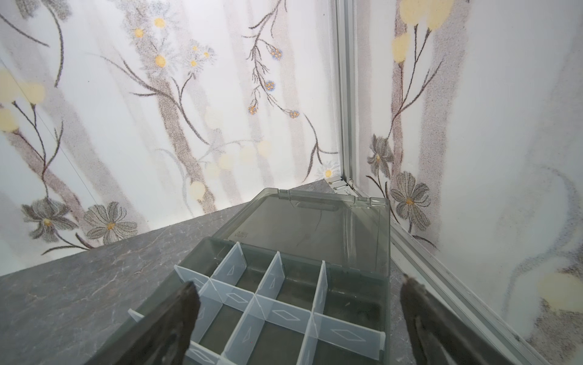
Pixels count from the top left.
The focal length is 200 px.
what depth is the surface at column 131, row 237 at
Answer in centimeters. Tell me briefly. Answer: Somewhere near 46.9 centimetres.
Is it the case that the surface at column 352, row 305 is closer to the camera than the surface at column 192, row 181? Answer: Yep
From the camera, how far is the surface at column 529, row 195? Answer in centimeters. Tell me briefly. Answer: About 21.5 centimetres.
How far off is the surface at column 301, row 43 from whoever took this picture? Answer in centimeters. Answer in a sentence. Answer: I'd say 45.7 centimetres.
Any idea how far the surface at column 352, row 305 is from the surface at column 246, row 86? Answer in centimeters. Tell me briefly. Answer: roughly 43.6 centimetres
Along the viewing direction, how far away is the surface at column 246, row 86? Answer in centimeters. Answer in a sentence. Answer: I'd say 46.0 centimetres.
